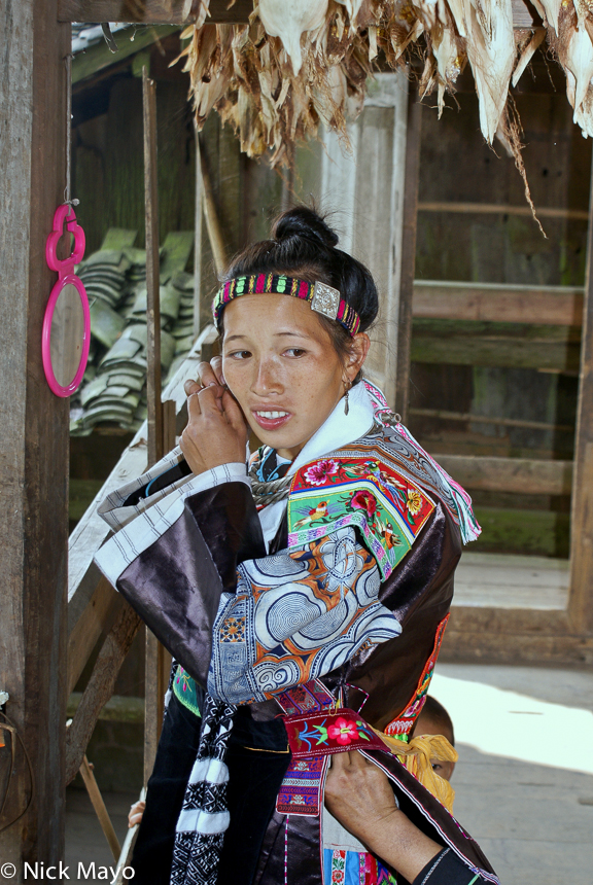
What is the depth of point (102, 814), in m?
2.51
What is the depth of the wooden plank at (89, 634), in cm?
218.0
